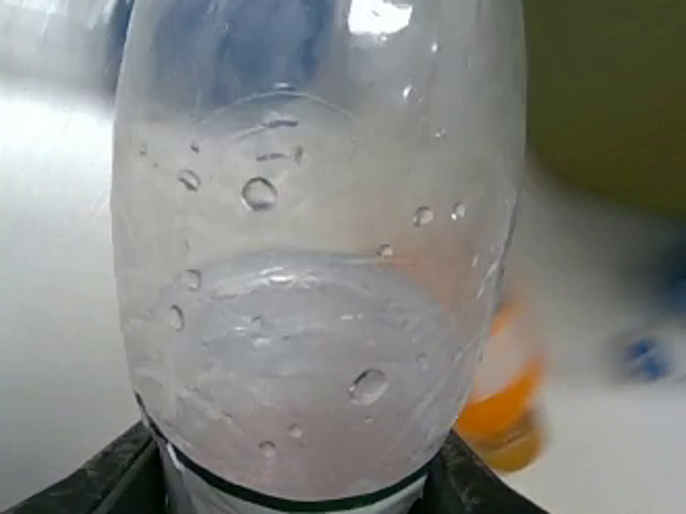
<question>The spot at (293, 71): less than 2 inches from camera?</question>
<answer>No</answer>
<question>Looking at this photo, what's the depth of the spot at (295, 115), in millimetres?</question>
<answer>Around 100 millimetres</answer>
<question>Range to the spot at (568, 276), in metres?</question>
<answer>Around 0.429 metres</answer>
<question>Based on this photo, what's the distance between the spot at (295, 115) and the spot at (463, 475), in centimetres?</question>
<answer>Around 5.2 centimetres</answer>
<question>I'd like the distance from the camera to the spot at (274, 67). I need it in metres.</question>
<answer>Around 0.100 metres</answer>
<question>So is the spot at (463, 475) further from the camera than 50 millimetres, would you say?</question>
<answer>Yes</answer>
